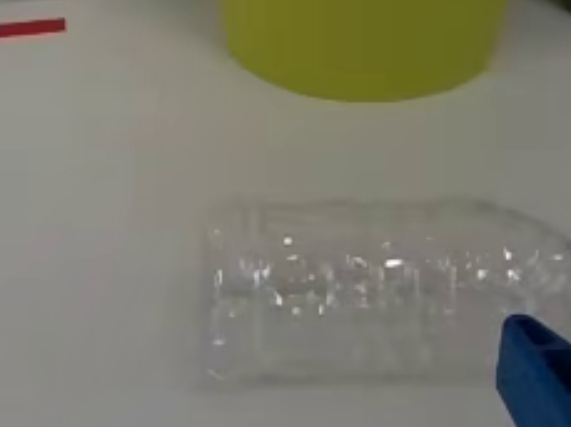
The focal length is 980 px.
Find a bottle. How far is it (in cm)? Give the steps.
Pixel: (445, 288)
Edge pixels: (418, 203), (418, 375)
Size in pixels = 375 - 203 = 172 px
Real size ~ 6.2 cm
Distance = focal length * real size / size in pixels = 980 * 6.2 / 172 = 35.3 cm
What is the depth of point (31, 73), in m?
0.567
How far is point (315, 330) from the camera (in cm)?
34.9
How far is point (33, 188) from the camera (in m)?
0.469
